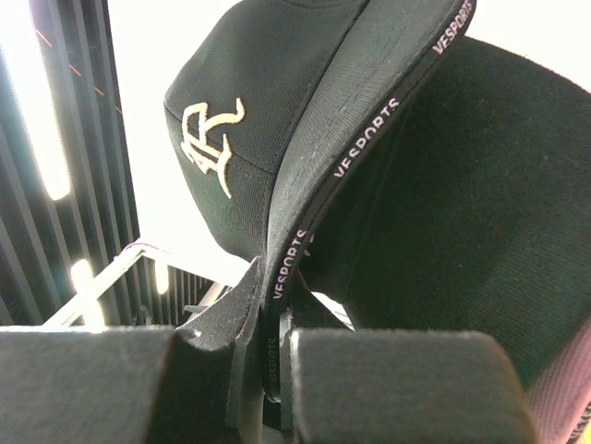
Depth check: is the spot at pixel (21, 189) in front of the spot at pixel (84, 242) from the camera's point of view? yep
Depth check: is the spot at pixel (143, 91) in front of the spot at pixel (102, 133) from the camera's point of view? yep
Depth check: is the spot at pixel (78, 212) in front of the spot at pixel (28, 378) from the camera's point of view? nope
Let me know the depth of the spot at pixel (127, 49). The photo places the spot at pixel (127, 49) at a depth of 0.73 m.
